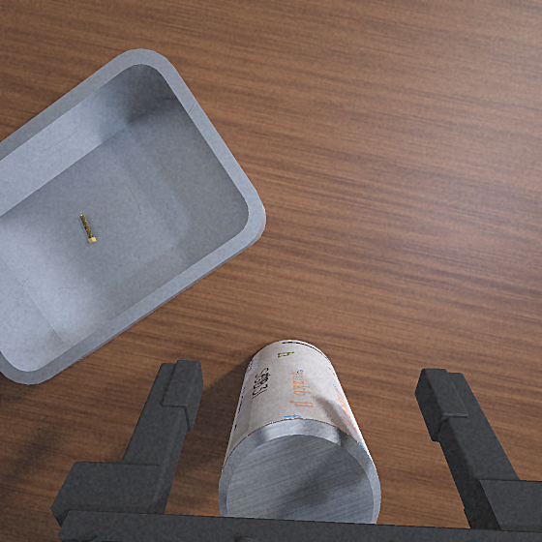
<question>Quick one: depth of the bolt at pixel (88, 230)?</question>
<answer>~25cm</answer>
<question>Is the can at pixel (296, 444) more in the foreground than the surface at (375, 59)? Write 1 for yes and 0 for no.</question>
<answer>1</answer>
<question>Let me check the distance from the bolt at pixel (88, 230) to the can at pixel (296, 444).</question>
<answer>~20cm</answer>
<question>Of the bin at pixel (126, 203) and the surface at (231, 470), which sits deeper in the scene?</question>
<answer>the bin at pixel (126, 203)</answer>
